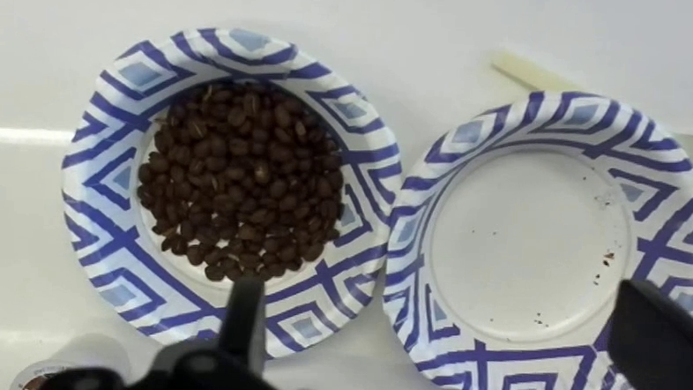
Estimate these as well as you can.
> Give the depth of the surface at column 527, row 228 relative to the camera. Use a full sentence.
Looking through the camera, the surface at column 527, row 228 is about 12.8 in away.
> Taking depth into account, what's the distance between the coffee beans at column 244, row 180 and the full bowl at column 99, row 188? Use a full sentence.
The full bowl at column 99, row 188 lies at a distance from the coffee beans at column 244, row 180 of about 2.6 in.
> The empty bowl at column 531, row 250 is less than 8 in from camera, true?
no
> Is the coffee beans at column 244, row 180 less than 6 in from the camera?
no
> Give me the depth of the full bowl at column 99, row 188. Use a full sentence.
Measured from the camera, the full bowl at column 99, row 188 is 11.2 in away.
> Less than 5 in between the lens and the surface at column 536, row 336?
no
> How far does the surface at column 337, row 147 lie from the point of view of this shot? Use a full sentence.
From where the picture was taken, the surface at column 337, row 147 is about 12.1 in away.
